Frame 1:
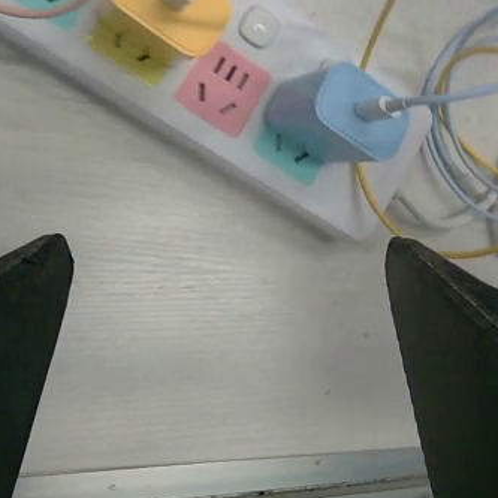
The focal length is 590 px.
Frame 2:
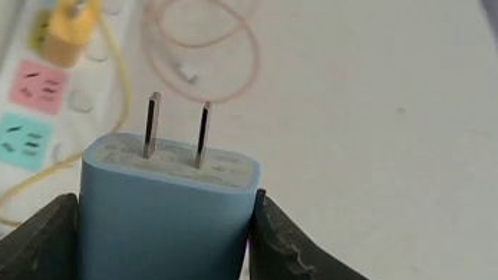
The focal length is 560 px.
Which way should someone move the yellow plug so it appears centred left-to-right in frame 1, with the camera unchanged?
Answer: right
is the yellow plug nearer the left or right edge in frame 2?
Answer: left
